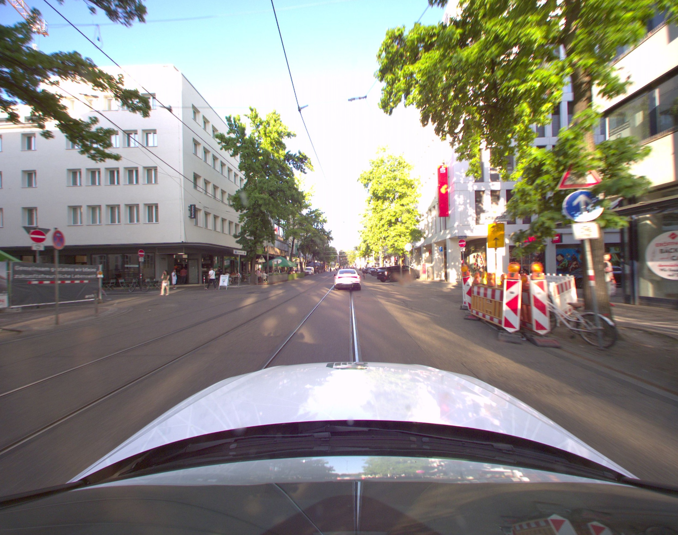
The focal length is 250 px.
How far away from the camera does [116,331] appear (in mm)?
6715

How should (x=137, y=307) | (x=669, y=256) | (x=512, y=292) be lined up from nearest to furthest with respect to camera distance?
(x=512, y=292) → (x=669, y=256) → (x=137, y=307)

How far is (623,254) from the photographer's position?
8.64m

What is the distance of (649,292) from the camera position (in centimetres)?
973

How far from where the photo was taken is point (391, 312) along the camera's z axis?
8.74m

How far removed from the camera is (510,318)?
542 centimetres

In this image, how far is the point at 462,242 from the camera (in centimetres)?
1896

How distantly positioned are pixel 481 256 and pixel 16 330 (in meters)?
27.8

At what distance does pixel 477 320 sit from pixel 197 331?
25.0 ft

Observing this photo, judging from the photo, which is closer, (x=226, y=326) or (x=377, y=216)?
(x=226, y=326)

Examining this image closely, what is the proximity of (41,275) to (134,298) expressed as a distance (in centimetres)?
480

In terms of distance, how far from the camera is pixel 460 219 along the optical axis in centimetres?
2053

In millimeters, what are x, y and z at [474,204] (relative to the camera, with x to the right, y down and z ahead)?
(10531, -4890, 20507)

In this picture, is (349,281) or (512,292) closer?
(512,292)

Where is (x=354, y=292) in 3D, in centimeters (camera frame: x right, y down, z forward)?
(66, 163, 1561)

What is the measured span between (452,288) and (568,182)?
14294 millimetres

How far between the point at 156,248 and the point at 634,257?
94.0 feet

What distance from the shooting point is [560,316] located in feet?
21.6

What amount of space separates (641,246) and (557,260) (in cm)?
1446

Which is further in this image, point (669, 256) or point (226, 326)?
point (669, 256)

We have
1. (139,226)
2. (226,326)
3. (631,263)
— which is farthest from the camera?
(139,226)

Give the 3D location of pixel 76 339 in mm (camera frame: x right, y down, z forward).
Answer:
(-6356, 1726, 6040)

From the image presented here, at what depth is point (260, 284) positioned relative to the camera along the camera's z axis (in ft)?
88.0
